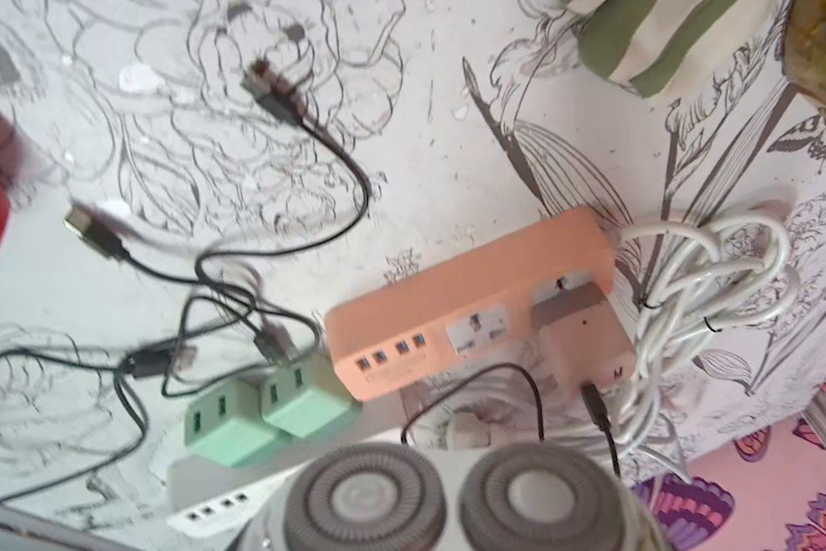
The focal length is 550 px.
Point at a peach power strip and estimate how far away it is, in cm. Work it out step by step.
Location: (413, 327)
Edges: (332, 362), (610, 246)
Apparent size = sqrt((610 - 332)**2 + (362 - 246)**2) = 301 px
Real size ~ 15.4 cm
Depth = focal length * real size / apparent size = 550 * 15.4 / 301 = 28.1 cm
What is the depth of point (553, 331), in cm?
28.7
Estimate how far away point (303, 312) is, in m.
0.292
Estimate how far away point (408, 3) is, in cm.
19.5
